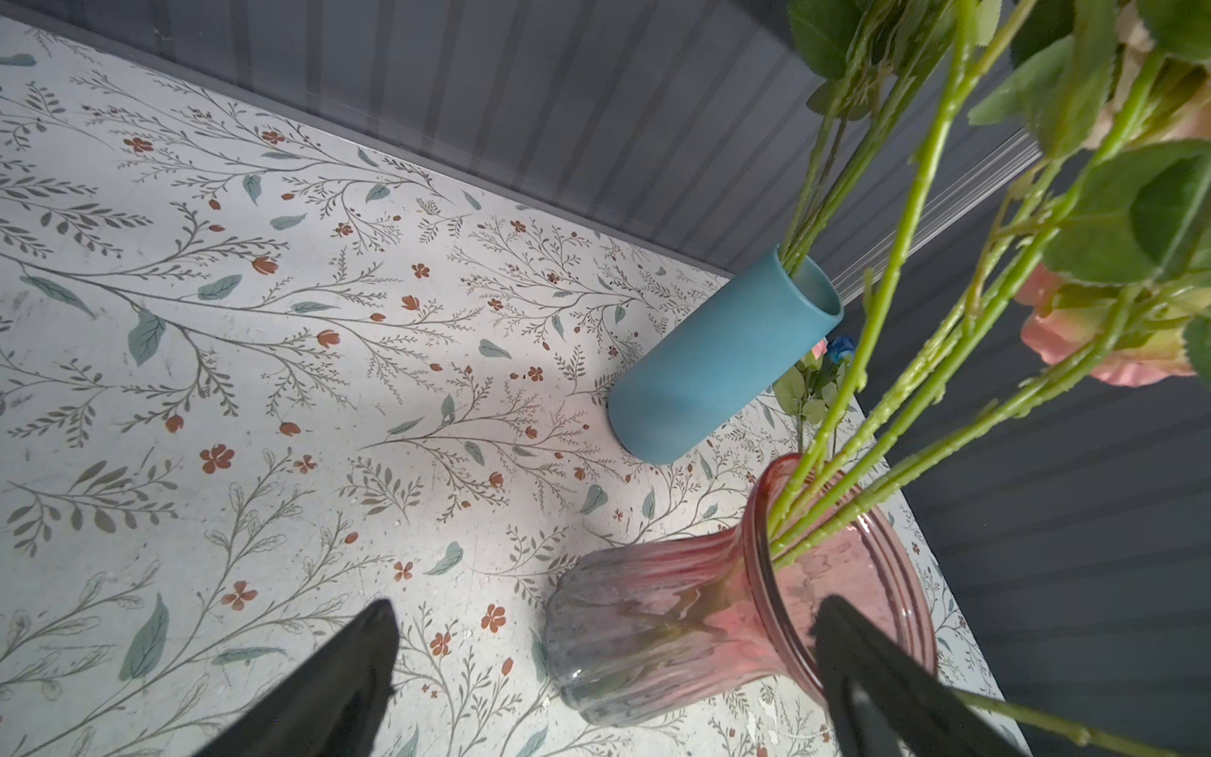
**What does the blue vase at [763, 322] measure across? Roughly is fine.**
Maybe 8 centimeters.

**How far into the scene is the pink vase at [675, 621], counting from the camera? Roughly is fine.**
Roughly 22 centimeters.

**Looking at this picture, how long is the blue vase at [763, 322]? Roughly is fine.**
Around 22 centimeters, longest side.

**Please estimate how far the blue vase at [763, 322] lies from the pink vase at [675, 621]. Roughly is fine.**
Looks like 19 centimeters.

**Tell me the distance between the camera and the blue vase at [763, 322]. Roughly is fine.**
It's 30 centimeters away.

